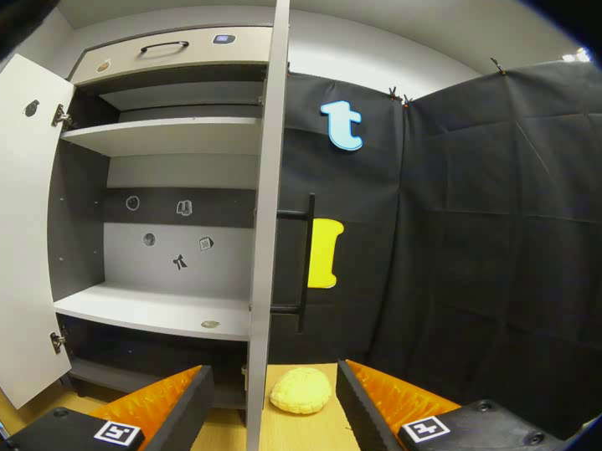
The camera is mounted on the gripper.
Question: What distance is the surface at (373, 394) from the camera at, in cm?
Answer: 9.7 cm

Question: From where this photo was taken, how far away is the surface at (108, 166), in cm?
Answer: 66.1 cm

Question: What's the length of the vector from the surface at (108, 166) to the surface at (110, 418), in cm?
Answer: 85.2 cm

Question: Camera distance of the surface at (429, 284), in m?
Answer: 0.985 m

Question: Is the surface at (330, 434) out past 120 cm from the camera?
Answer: no

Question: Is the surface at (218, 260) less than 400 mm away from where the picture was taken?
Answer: no

